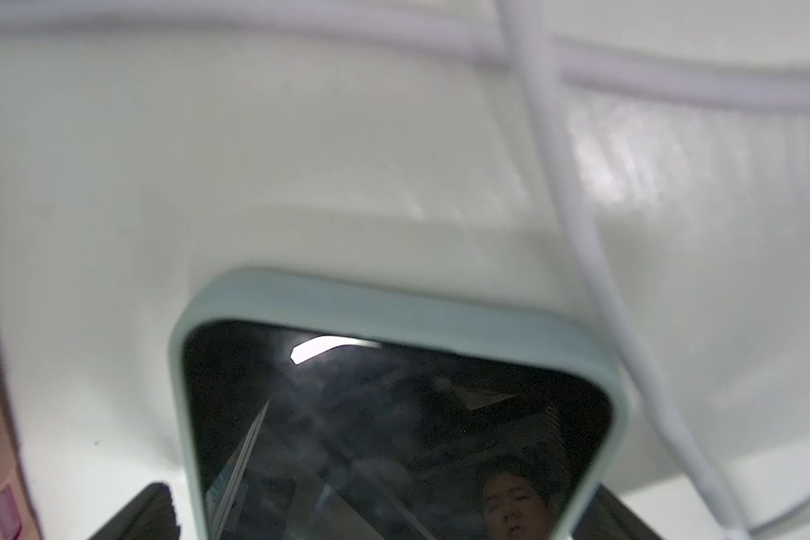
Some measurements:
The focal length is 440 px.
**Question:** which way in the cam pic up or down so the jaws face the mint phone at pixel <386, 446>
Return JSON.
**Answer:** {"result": "up"}

